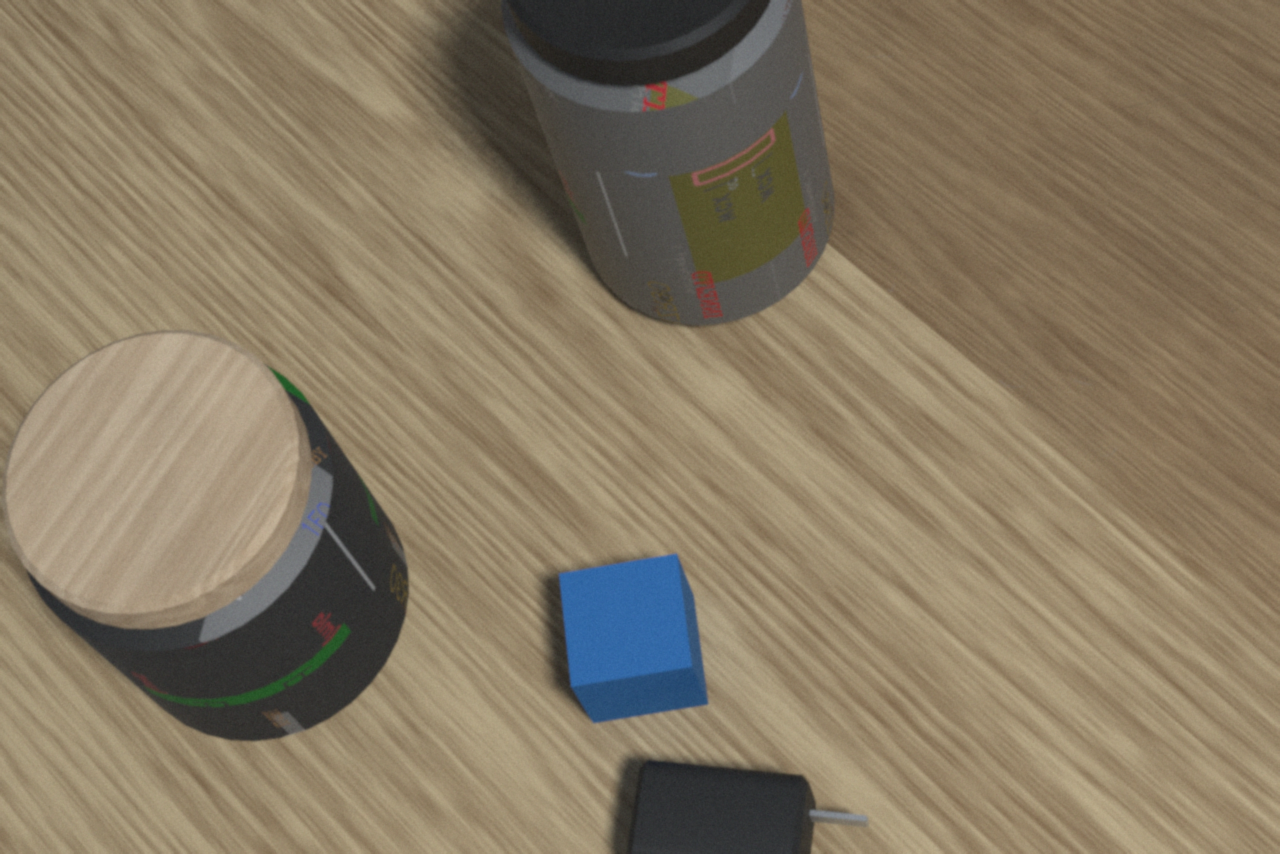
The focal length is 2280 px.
the depth at the jar located at (206, 535) (cm)? Answer in a sentence.
Answer: It's roughly 55.5 cm from the lens.
Is the point at (220, 466) less than 130 cm from the camera?
Answer: Yes.
40 cm — is the cube located at (633, 639) closer than that to the camera?
Answer: No.
what depth is the point at (283, 661) at
Give it in cm. Tell me briefly.
Answer: Maybe 59.3 cm.
From this vantage point, how far off is the point at (376, 541) (cm)? Tell me briefly.
Answer: Somewhere near 61.7 cm.
